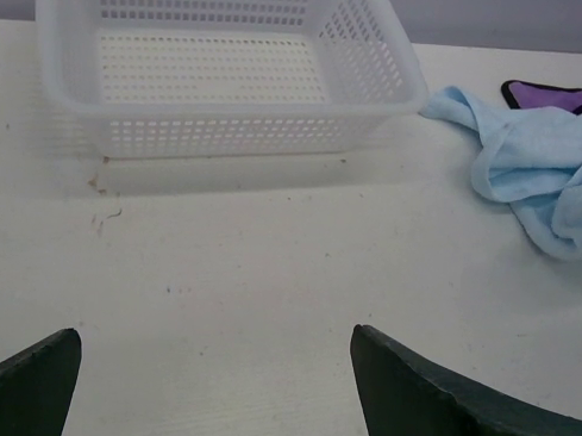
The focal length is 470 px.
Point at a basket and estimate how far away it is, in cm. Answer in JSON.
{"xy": [171, 61], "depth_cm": 53.4}
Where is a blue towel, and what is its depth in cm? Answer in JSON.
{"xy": [545, 162], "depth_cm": 50.5}
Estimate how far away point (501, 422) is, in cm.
7.4
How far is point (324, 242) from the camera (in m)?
0.461
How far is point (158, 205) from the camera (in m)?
0.446
